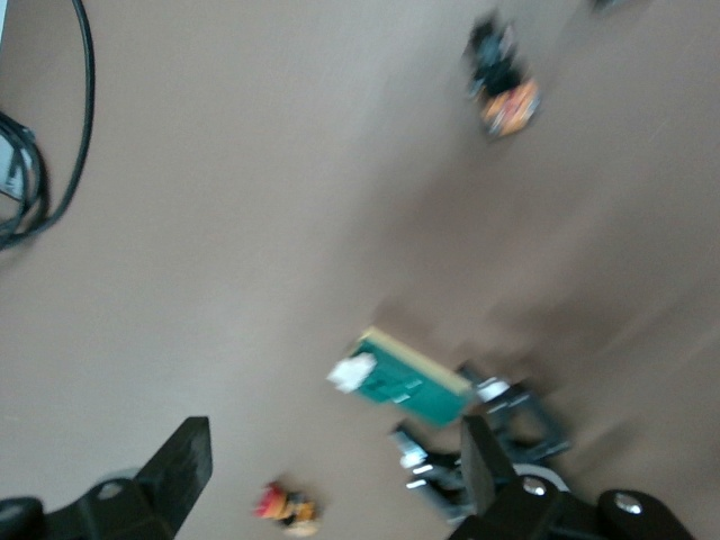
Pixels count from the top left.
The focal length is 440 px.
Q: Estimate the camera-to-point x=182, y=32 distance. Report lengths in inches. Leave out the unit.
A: 13.6
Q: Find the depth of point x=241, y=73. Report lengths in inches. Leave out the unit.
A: 13.9
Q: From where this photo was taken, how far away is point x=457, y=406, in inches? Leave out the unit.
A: 16.6
